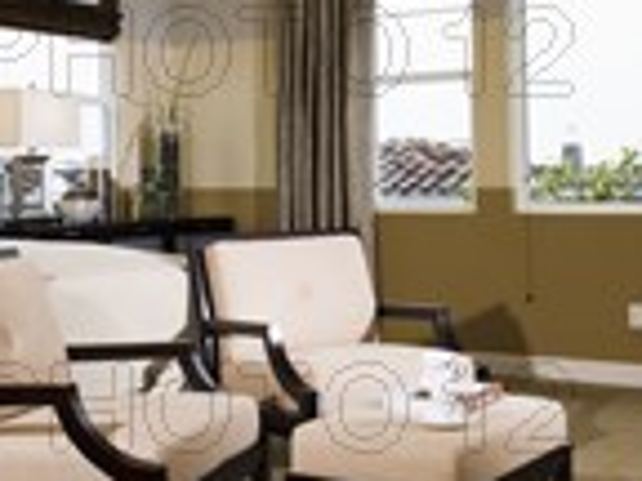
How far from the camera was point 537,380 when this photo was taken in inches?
220

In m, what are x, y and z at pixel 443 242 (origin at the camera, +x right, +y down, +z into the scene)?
(0.62, 0.00, 5.93)

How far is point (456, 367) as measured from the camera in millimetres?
3107

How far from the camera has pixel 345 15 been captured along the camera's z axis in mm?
6022

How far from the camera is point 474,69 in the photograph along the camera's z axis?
578cm

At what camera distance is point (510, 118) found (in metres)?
5.69

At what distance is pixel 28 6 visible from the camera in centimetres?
590

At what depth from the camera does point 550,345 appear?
562 cm

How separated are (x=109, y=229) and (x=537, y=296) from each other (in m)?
2.03

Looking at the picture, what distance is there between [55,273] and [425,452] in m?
1.50

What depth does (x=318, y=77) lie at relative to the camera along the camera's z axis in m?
6.11

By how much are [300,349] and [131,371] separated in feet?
1.73

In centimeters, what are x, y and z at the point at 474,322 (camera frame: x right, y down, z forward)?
(76, 39, 586)

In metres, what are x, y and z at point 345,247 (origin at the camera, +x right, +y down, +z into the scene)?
(0.09, 0.02, 4.03)

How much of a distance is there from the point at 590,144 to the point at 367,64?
1215 mm

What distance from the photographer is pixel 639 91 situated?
213 inches

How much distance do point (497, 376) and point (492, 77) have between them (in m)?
1.42

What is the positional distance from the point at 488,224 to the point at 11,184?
229cm
